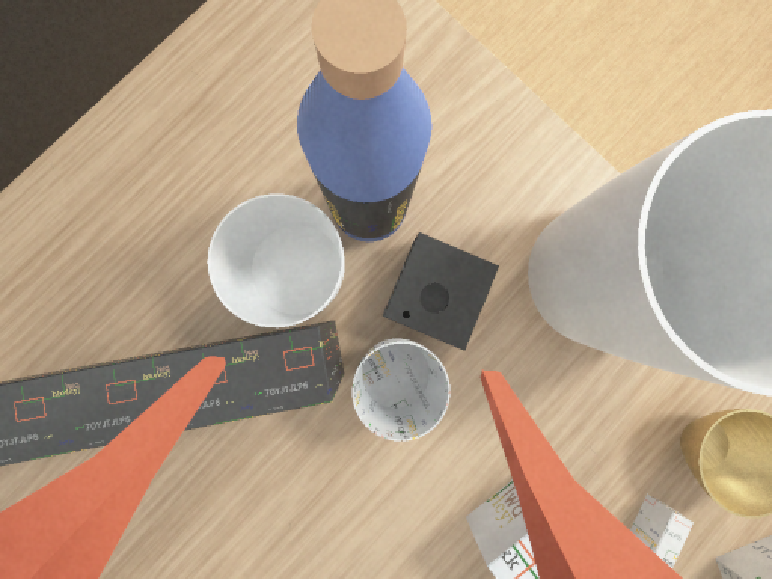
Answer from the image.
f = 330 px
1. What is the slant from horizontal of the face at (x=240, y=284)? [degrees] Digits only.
84
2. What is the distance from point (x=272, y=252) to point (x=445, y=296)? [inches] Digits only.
5.8
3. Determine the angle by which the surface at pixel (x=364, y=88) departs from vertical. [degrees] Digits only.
0
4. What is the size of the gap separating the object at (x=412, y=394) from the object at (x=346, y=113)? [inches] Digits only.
3.2
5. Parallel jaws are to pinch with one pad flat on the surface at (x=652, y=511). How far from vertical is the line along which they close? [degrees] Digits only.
90
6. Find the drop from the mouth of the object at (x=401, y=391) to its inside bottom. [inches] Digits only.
2.2
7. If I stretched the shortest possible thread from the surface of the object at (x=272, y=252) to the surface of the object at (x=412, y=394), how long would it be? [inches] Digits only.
1.7
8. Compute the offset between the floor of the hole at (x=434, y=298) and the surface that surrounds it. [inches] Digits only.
0.2
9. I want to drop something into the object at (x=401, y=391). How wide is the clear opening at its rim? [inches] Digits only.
2.5
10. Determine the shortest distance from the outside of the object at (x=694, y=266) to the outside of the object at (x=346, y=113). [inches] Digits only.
4.2
